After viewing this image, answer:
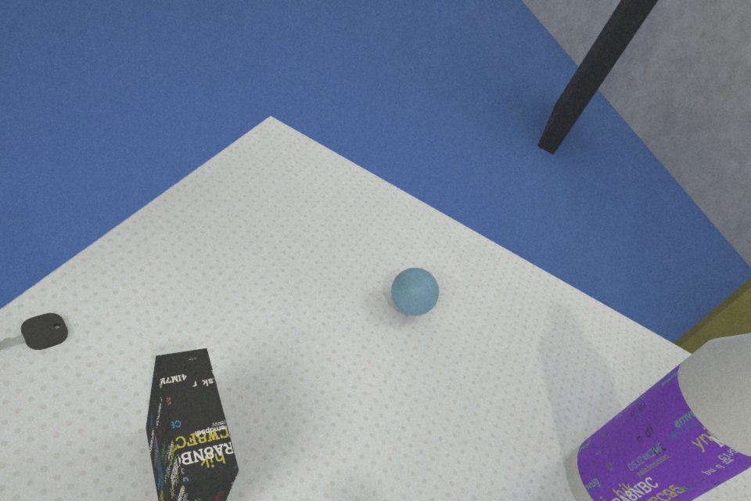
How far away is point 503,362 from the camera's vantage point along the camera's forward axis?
1.586 ft

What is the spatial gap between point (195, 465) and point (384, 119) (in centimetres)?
218.9

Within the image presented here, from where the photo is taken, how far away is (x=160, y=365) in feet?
0.957

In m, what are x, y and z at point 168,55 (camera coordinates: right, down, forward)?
(-0.770, -0.727, 2.151)

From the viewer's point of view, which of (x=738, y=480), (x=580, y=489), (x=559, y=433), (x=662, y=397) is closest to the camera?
(x=662, y=397)

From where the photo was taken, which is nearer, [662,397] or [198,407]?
[198,407]

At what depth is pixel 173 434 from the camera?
270 millimetres

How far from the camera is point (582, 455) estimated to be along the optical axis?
41.6cm

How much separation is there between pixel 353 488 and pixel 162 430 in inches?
5.23

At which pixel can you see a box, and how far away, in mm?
(188, 430), 273 mm

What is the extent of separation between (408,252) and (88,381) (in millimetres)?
288

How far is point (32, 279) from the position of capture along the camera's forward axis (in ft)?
4.370

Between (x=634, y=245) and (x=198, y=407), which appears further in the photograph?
(x=634, y=245)

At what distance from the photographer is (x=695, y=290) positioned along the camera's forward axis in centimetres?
225.6

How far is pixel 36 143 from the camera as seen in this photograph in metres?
1.625

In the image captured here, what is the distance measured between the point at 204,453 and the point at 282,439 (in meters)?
0.109

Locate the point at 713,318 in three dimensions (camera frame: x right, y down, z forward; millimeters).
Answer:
(838, 168, 1434)

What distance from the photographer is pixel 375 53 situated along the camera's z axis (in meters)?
2.746
